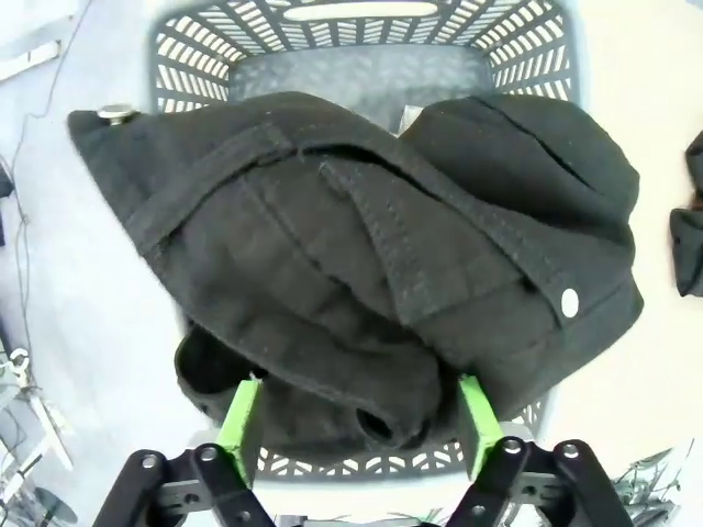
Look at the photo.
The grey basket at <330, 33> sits 22.8 cm from the camera.
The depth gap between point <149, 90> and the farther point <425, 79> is 10.8 cm.
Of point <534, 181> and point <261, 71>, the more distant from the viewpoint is point <261, 71>.
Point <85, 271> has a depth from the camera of 125.4 cm.
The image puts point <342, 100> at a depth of 27.6 cm.
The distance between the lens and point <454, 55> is 26.3 cm.
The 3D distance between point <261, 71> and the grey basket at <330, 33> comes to 6.6 cm.
